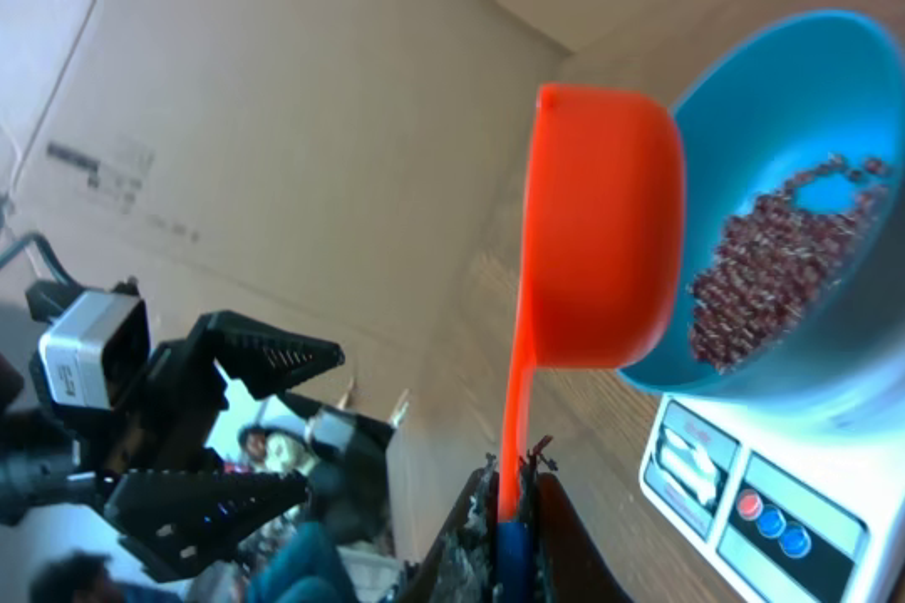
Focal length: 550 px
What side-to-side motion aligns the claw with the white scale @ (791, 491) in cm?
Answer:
right 11.5
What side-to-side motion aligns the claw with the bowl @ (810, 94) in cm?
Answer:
right 12.9
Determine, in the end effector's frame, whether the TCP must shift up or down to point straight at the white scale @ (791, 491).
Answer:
down
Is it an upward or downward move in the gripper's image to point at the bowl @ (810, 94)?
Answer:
up
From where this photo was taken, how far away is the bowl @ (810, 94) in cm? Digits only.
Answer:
25.0
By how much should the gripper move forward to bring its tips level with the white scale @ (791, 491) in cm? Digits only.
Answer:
11.1
